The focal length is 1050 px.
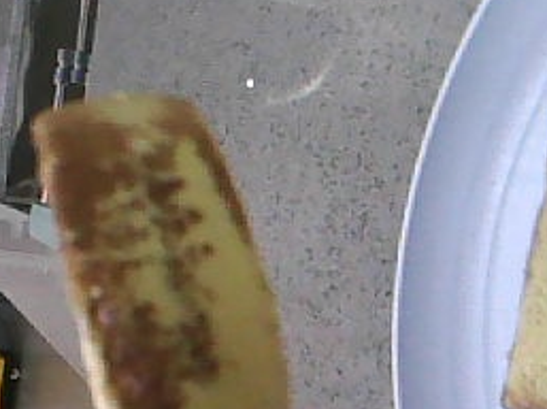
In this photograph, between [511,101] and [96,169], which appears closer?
[96,169]

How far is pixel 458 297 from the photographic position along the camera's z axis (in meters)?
0.316

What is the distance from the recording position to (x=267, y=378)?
101 millimetres

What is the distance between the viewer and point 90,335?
3.71 inches

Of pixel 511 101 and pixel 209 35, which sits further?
pixel 209 35

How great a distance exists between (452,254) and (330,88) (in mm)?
155

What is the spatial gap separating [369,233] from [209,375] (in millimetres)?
315

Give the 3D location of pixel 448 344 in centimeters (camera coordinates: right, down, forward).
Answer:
(5.1, 4.1, 31.5)

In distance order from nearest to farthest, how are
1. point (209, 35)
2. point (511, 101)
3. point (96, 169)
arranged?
1. point (96, 169)
2. point (511, 101)
3. point (209, 35)

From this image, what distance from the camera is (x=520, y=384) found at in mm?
272

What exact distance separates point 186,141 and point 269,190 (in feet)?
1.308

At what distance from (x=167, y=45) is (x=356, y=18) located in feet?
0.913

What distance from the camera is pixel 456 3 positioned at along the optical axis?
14.77 inches

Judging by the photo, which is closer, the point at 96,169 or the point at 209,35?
the point at 96,169

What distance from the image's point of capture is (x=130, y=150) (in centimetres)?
10.2

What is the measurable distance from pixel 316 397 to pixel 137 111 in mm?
339

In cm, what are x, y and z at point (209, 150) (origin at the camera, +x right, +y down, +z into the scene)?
(-0.7, -0.6, 10.7)

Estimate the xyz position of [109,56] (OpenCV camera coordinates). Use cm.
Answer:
(-13.4, -12.1, 85.6)

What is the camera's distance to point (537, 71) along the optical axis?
0.300 m

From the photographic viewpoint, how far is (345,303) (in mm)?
418

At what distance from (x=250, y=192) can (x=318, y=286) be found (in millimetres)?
98

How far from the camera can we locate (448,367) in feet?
1.029

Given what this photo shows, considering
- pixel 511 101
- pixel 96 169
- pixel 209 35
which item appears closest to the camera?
pixel 96 169
